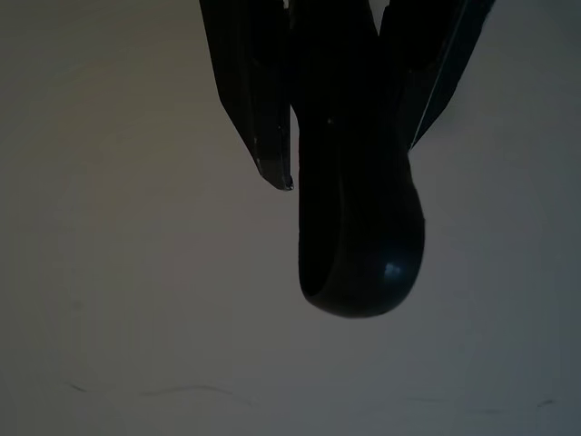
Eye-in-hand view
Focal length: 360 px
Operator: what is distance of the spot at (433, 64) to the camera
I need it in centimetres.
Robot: 6.5 centimetres
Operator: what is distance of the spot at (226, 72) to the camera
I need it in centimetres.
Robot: 6.7 centimetres
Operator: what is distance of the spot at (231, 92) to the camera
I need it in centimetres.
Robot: 7.0 centimetres
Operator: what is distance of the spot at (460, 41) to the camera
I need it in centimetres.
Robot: 6.4 centimetres
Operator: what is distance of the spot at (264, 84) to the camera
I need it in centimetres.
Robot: 6.7 centimetres
